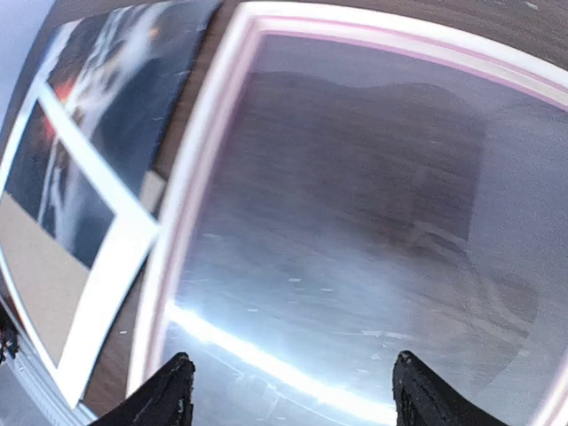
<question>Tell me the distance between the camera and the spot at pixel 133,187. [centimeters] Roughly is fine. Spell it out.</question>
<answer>twenty-four centimetres</answer>
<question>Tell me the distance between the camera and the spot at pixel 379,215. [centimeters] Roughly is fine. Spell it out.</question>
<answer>eighteen centimetres</answer>
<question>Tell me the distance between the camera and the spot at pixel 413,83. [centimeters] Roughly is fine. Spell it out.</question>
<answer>eighteen centimetres</answer>
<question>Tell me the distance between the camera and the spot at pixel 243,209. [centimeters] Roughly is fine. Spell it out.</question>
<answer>twenty-one centimetres</answer>
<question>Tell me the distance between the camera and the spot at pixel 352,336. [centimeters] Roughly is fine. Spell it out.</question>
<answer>eighteen centimetres</answer>
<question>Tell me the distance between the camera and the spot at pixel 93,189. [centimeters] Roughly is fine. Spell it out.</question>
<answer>twenty-six centimetres</answer>
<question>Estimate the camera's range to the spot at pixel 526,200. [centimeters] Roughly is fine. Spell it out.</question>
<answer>fifteen centimetres</answer>
